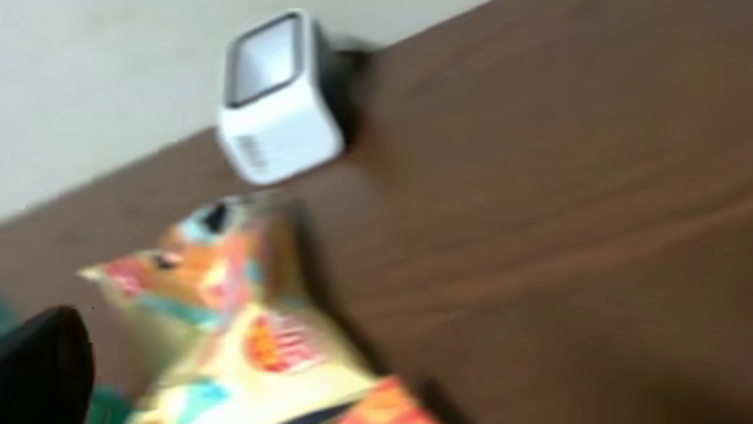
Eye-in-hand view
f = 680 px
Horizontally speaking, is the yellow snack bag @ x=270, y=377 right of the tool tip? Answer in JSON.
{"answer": false}
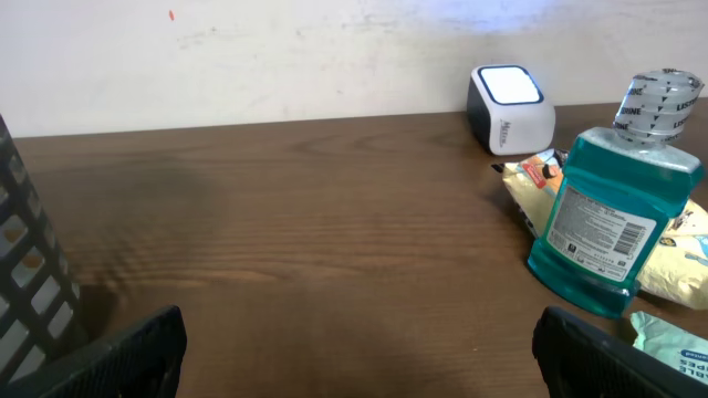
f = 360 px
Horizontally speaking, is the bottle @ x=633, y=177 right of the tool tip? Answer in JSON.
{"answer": true}
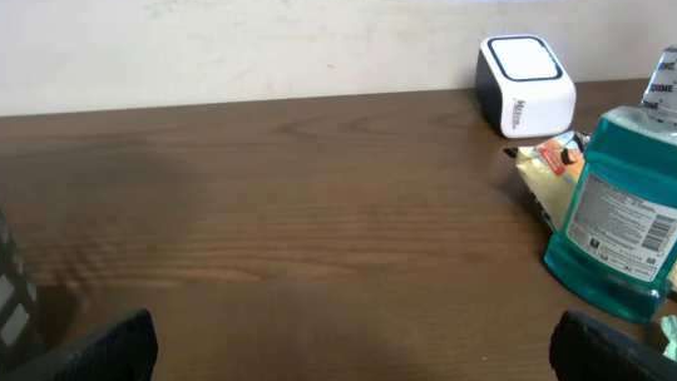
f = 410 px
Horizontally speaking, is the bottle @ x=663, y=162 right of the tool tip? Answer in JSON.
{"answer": true}
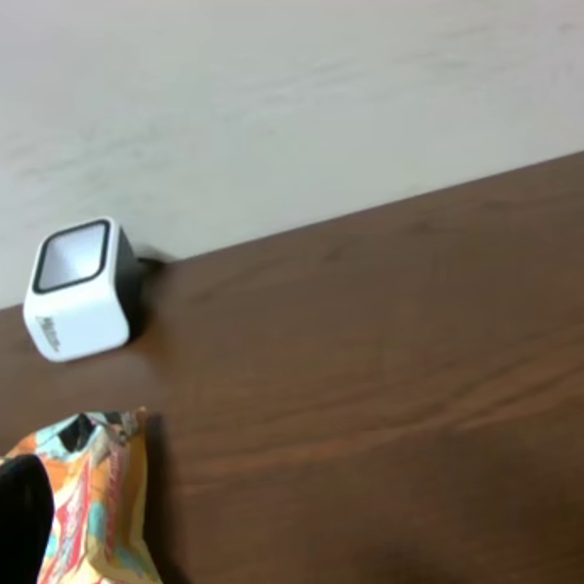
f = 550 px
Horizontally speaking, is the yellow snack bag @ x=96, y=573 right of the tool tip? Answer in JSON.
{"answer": false}
